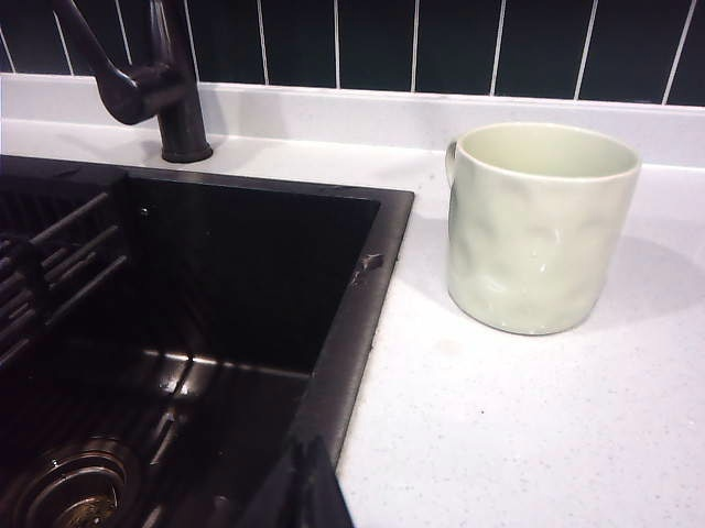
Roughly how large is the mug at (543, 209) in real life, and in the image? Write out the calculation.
True span ≈ 12.1 cm
Opposite edges: (543, 123), (543, 333)
Span in the image = 333 - 123 = 210 px
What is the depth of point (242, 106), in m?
0.54
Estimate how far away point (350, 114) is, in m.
0.52
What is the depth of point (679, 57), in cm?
44.5
